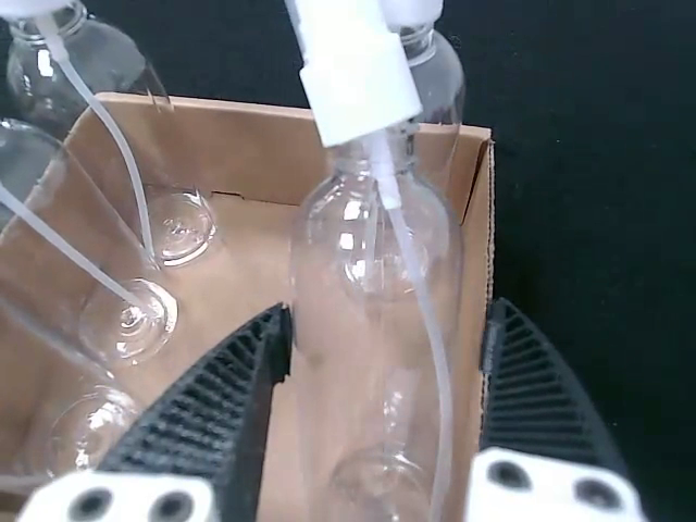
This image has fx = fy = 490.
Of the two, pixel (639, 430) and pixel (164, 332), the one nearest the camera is pixel (639, 430).
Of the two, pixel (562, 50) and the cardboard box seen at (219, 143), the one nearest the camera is the cardboard box seen at (219, 143).
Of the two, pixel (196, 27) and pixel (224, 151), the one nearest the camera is pixel (224, 151).
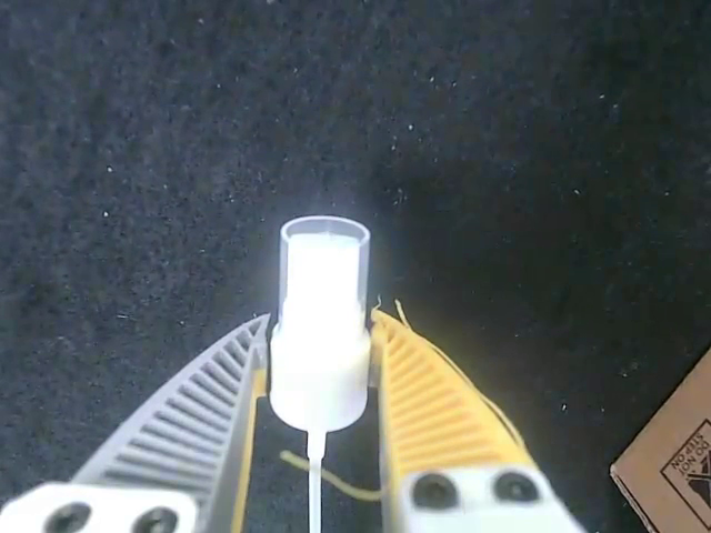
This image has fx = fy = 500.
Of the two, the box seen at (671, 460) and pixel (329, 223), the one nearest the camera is pixel (329, 223).
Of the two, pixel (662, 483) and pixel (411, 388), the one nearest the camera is pixel (411, 388).
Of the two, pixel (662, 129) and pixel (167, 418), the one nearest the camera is pixel (167, 418).
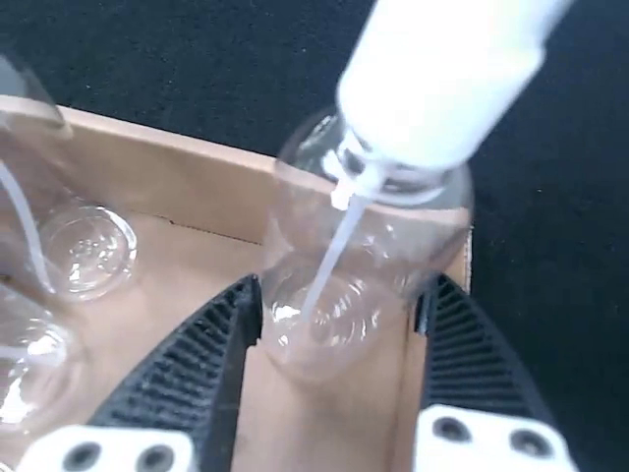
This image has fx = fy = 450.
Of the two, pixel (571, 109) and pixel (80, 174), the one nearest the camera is pixel (80, 174).
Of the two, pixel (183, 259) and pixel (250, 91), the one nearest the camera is pixel (183, 259).
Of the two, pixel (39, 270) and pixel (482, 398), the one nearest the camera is pixel (482, 398).
